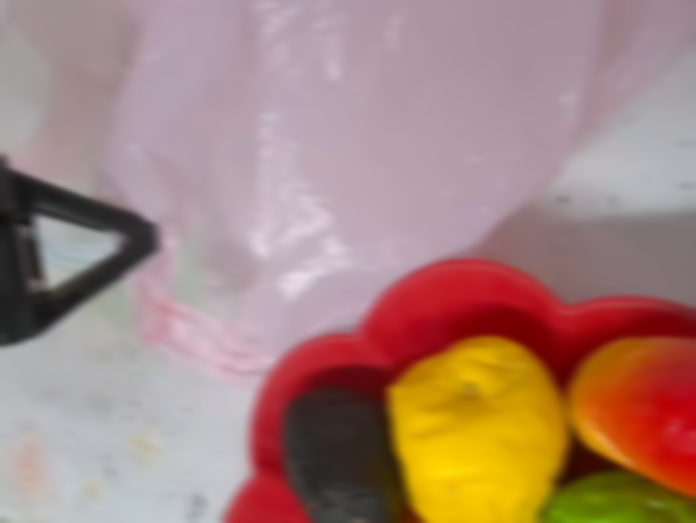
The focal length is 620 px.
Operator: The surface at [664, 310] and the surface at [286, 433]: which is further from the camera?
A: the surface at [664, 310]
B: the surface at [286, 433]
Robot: B
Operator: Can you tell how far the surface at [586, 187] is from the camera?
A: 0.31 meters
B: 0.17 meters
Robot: A
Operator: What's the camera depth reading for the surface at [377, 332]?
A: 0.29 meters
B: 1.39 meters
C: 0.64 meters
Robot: A
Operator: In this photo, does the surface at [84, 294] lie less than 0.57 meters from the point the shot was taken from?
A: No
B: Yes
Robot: B
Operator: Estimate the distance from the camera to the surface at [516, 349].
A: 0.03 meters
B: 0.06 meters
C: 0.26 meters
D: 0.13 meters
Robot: C
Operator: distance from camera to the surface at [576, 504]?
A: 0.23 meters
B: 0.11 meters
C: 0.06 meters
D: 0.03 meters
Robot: A
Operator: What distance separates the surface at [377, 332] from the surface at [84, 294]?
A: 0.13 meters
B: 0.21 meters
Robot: A
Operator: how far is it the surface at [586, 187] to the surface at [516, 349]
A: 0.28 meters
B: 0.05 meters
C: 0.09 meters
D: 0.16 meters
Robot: C
